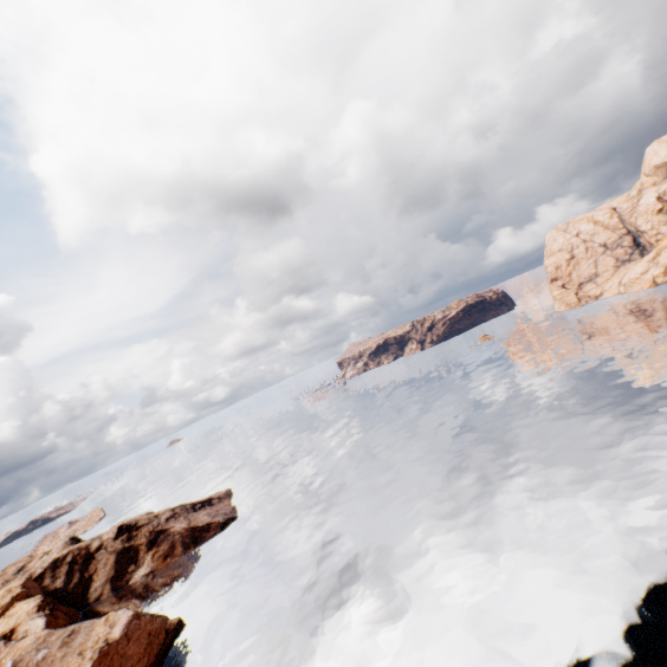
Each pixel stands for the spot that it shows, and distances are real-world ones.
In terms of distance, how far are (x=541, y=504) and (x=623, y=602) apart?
1396 centimetres

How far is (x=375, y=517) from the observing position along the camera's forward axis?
5279cm

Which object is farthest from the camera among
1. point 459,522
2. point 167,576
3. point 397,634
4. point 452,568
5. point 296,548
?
point 167,576

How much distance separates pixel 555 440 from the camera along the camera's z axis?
52.1 m

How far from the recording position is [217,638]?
4204 cm

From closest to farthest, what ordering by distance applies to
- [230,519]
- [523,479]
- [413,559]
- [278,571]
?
[413,559] < [523,479] < [278,571] < [230,519]

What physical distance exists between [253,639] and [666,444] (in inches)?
1929

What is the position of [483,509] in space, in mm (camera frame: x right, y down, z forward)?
(17435, 20746, 44147)

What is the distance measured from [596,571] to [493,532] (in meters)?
10.4

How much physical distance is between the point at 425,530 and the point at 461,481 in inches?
403

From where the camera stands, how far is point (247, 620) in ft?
140

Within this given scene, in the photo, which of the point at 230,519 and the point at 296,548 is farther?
the point at 230,519

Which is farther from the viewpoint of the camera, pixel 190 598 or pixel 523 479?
pixel 190 598

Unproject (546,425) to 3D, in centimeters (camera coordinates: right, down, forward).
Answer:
(3205, 1409, 5737)

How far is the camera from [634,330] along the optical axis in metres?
81.4

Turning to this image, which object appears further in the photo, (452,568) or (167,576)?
(167,576)

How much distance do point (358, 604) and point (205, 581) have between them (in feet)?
99.9

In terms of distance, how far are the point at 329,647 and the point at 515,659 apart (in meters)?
16.3

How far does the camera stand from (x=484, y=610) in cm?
3091

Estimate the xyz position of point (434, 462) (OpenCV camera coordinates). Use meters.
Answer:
(16.36, 21.35, 61.37)

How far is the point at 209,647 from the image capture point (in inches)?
1614

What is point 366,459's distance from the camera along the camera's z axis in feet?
251

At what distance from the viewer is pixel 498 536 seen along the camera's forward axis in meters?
38.6
